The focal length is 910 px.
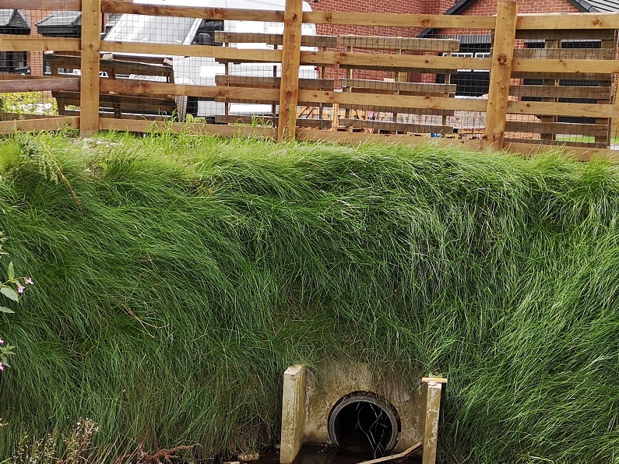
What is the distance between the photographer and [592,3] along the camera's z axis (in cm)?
2711

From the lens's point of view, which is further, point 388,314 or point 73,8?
point 73,8

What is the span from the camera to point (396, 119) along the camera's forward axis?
34.2ft

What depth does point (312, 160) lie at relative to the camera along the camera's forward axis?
7.84 metres

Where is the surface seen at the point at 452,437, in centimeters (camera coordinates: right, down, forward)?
(112, 161, 708)

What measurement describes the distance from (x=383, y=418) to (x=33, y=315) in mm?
3463

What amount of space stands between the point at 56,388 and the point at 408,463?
2.98 metres

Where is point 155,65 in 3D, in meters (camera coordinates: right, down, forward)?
(-1.74, -1.86, 10.38)

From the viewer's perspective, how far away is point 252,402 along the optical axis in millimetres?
7117

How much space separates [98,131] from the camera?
9.60 meters

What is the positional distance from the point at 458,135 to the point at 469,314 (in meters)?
3.02

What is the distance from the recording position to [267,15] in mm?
10000

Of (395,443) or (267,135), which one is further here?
(267,135)

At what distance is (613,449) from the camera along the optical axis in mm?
6511

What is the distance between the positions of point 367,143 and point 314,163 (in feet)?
3.35

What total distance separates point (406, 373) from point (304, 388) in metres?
0.84

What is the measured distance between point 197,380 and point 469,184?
9.18 feet

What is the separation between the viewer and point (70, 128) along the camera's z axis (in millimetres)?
9125

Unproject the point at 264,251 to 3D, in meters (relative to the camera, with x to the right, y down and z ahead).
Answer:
(-0.37, 0.16, 7.36)

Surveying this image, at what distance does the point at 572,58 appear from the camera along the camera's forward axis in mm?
9218
